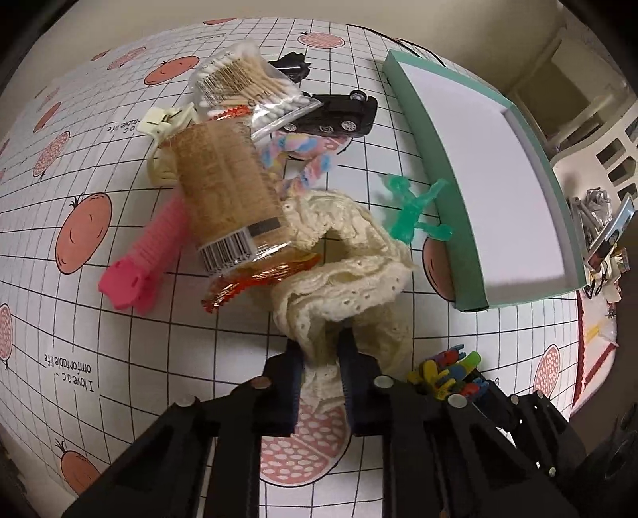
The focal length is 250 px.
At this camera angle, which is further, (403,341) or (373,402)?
(403,341)

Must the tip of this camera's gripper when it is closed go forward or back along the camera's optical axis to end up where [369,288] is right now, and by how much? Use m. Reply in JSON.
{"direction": "back", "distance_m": 0.023}

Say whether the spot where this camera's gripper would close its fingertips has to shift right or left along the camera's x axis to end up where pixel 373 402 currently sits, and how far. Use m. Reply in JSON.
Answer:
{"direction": "right", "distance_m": 0.018}

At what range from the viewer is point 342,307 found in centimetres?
10.7

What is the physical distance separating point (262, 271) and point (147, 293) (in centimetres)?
7.2

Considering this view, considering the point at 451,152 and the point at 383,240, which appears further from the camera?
the point at 451,152

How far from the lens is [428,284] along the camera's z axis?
0.15 meters

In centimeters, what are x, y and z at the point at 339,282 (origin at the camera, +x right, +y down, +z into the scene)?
(1.0, 0.4, 10.6)

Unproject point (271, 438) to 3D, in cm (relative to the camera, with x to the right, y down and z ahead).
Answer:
(-2.7, 9.6, 11.7)

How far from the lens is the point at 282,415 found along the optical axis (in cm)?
6.7

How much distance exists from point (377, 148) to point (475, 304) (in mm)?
141

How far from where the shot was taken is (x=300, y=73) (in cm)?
16.8

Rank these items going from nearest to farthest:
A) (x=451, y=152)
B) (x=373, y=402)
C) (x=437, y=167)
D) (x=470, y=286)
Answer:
(x=373, y=402) < (x=470, y=286) < (x=437, y=167) < (x=451, y=152)

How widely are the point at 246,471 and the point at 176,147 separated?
0.15m

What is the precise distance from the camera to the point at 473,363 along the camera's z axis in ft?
0.38

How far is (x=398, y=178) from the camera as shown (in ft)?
0.54

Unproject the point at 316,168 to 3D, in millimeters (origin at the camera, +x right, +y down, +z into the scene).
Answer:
(0, -61, 133)

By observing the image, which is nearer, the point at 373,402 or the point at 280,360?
the point at 373,402

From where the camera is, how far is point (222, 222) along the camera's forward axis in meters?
0.10

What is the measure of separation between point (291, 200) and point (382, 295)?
0.07 m

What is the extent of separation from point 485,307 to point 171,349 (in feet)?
0.64

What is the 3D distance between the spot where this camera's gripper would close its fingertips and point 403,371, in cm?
6.1

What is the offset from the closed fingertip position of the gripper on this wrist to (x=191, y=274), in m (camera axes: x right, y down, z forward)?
(-0.075, -0.034, 0.002)

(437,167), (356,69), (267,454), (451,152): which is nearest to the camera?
(267,454)

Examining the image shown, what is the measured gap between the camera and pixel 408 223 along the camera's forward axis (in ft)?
0.50

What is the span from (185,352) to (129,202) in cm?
11.7

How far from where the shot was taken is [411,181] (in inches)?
6.88
